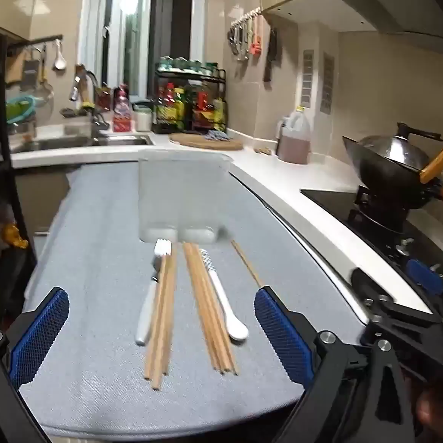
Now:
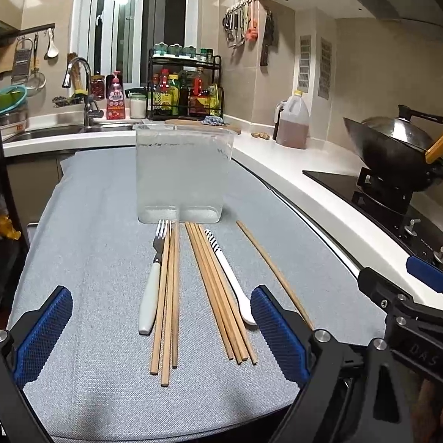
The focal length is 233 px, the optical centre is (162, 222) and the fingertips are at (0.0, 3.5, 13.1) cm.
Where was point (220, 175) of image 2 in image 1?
[217, 199]
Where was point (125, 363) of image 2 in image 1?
[121, 368]
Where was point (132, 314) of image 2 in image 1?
[130, 326]
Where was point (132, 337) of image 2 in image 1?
[129, 346]
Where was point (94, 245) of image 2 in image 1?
[97, 260]
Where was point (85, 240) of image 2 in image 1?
[89, 256]
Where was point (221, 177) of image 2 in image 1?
[218, 197]
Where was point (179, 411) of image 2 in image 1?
[169, 411]
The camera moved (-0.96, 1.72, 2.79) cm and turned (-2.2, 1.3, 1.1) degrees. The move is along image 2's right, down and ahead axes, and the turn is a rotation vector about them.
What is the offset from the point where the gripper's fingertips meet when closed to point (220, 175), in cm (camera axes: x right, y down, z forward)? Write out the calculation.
In image 1: (217, 199)
Lens distortion: small
Without the rotation = (217, 199) rotated by (2.2, -1.3, -1.1) degrees = (211, 189)
Disparity in y = 189 - 175 = 14 px
Pixels from centre = 189 - 222 = -33 px
Depth = (focal length * move down - pixels from centre * move ahead) / disparity = (233 * 1.72 - (-33) * 2.79) / 14 = (400.76 - (-92.07)) / 14 = 492.83 / 14 = 35.2 cm
Right of the camera ~ 9.1 cm
Down from the camera ~ -7.2 cm
Offset = (right, down, depth) - fingertips = (9.1, -7.2, 35.2) - (0.0, 3.5, 13.1) = (9.1, -10.7, 22.1) cm
If I closed now, would that point be between the fingertips? no
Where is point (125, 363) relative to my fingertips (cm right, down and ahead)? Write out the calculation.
In image 1: (121, 368)
Lens distortion: too large to triangulate
Estimated depth ~ 17.8 cm
Right of the camera ~ -3.3 cm
Down from the camera ~ 12.5 cm
Offset = (right, down, depth) - fingertips = (-3.3, 12.5, 17.8) - (0.0, 3.5, 13.1) = (-3.3, 9.0, 4.7) cm
If I closed now, would that point be between the fingertips? no
